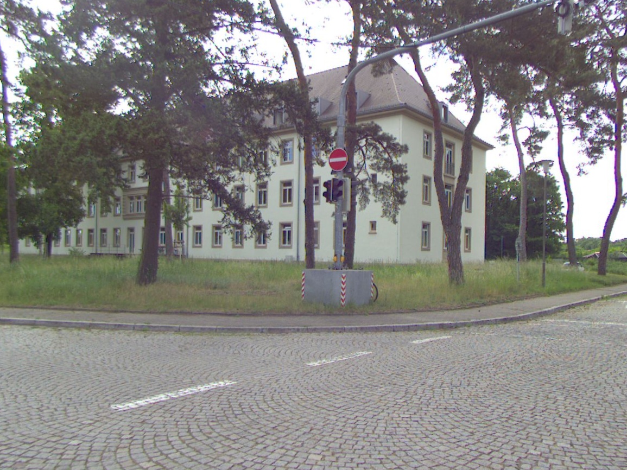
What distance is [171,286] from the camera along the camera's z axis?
16533 millimetres

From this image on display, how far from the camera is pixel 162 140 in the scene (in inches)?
538

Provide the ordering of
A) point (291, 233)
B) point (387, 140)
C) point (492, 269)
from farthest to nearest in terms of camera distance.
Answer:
point (291, 233)
point (492, 269)
point (387, 140)

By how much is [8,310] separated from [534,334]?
37.5 feet

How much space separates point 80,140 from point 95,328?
4.27 metres

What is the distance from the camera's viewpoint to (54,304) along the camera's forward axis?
43.0ft

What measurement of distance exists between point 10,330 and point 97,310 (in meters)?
2.89

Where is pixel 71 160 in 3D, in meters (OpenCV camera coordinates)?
(-5.37, -1.58, 11.81)

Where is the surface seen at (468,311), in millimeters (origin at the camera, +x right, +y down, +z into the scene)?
(4024, 1916, 13919)

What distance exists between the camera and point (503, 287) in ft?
64.5

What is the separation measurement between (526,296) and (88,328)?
14494mm

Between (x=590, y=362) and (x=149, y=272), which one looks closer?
(x=590, y=362)

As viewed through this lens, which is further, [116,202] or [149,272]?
[116,202]

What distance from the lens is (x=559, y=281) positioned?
24.6 meters

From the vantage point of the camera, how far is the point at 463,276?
1932 cm

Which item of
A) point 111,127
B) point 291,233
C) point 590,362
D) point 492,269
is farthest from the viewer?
point 291,233

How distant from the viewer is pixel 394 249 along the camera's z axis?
39579mm

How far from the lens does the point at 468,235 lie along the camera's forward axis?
165 ft

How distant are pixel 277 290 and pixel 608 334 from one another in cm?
913

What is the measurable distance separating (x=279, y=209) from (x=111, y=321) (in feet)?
118

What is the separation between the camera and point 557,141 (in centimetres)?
4443

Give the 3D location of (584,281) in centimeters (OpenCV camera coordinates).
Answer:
(1428, 239, 2835)

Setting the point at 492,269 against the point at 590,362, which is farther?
the point at 492,269
